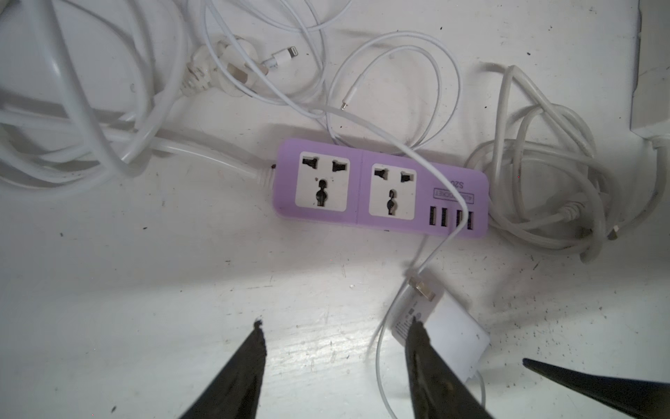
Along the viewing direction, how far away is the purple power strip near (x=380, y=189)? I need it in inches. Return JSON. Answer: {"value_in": 6.4}
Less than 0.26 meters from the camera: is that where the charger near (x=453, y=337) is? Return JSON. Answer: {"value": true}
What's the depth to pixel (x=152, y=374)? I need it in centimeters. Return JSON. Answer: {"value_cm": 15.3}
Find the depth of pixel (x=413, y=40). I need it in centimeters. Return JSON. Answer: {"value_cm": 21.1}
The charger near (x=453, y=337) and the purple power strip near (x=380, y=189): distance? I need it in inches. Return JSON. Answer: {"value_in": 4.4}
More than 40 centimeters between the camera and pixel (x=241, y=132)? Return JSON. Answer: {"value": false}
